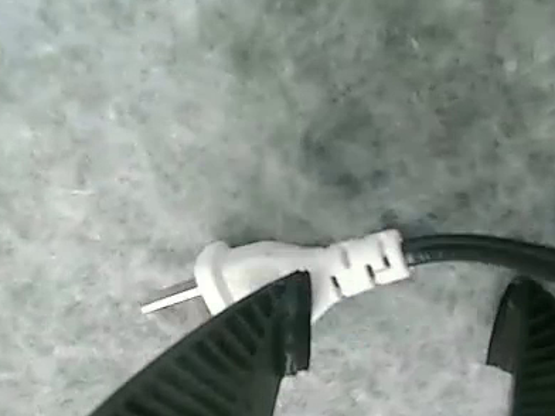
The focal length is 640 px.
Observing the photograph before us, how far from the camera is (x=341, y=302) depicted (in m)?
0.127

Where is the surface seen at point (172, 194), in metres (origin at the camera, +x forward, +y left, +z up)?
(0.130, 0.021, 0.003)

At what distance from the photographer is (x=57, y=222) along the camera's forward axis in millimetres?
141

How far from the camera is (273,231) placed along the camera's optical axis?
12.6 cm

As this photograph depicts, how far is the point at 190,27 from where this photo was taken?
117 mm

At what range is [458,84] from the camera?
0.348ft

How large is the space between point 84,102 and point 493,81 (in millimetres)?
78

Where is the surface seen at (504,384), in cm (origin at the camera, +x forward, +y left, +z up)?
(12.2, -4.5, -3.5)

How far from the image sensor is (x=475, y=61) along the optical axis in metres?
0.104

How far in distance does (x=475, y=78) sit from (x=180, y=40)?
0.054m

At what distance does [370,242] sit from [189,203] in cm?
3.7

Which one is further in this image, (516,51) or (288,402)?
(288,402)

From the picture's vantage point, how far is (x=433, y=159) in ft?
0.367

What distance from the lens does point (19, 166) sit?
13.9cm

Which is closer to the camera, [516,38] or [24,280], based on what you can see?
[516,38]

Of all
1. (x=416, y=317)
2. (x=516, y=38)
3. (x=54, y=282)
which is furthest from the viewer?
(x=54, y=282)

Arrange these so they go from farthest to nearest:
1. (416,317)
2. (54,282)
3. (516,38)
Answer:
(54,282) > (416,317) > (516,38)

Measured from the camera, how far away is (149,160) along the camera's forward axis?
0.424 ft

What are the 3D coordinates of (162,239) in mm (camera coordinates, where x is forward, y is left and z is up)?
(135, 23, -6)

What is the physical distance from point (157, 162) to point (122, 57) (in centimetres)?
2.1

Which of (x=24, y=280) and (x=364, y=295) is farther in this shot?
(x=24, y=280)
